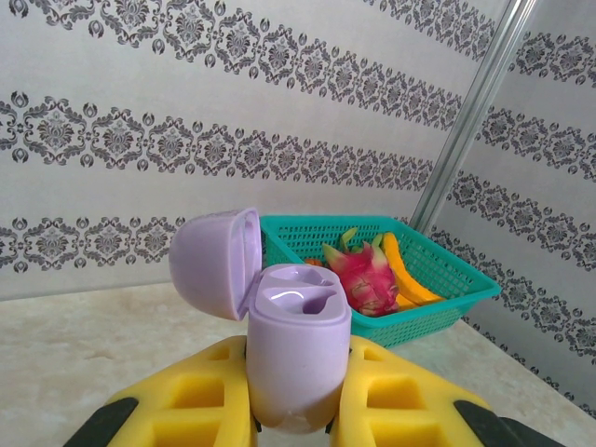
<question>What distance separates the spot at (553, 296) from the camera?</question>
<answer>about 63.7 centimeters</answer>
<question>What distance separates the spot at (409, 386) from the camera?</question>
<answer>about 7.0 centimeters</answer>
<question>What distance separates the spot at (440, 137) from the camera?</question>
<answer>about 74.6 centimeters</answer>
